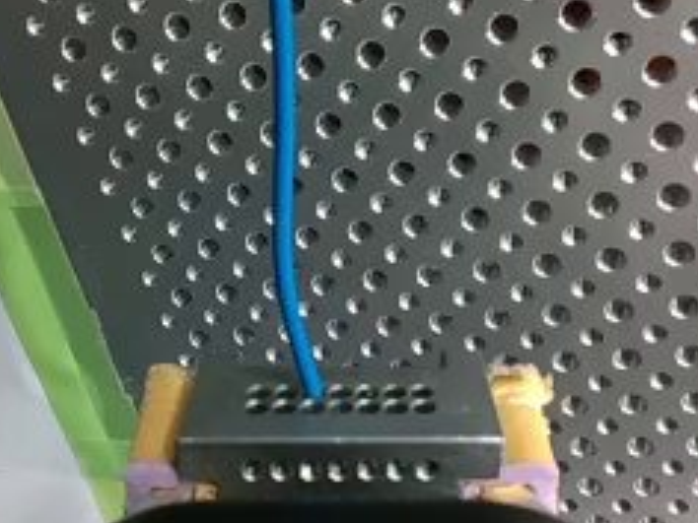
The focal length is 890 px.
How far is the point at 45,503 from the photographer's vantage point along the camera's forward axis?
17.59 inches

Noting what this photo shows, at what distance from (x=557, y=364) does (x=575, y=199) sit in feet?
0.22

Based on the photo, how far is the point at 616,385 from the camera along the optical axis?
1.032ft

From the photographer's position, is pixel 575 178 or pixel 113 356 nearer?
pixel 575 178

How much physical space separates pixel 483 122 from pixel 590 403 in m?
0.11

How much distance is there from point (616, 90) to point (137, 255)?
0.18m

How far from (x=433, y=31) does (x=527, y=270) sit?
0.09 meters

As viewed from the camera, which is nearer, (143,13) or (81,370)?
(143,13)

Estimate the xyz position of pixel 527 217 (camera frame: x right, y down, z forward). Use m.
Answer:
(0.058, -0.014, 0.290)

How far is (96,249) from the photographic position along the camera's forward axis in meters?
0.34

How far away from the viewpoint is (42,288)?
361mm

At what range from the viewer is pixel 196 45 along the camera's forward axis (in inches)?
11.21

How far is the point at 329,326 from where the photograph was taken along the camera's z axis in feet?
1.10

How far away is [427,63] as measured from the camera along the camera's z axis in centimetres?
26.9

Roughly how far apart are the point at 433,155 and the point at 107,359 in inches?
6.84

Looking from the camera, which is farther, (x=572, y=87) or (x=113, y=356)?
(x=113, y=356)

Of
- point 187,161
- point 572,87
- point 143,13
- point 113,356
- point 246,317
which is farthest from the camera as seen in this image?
point 113,356

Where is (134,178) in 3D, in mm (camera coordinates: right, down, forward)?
(-77, -30, 319)

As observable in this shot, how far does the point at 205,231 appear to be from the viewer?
0.32 m

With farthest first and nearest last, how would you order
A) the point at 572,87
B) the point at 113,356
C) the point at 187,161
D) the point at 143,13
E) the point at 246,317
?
the point at 113,356 > the point at 246,317 > the point at 187,161 > the point at 143,13 > the point at 572,87

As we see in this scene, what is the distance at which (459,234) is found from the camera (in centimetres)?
29.8

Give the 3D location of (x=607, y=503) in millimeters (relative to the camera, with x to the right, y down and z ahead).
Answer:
(100, 93, 345)

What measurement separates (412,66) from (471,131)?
0.03 m
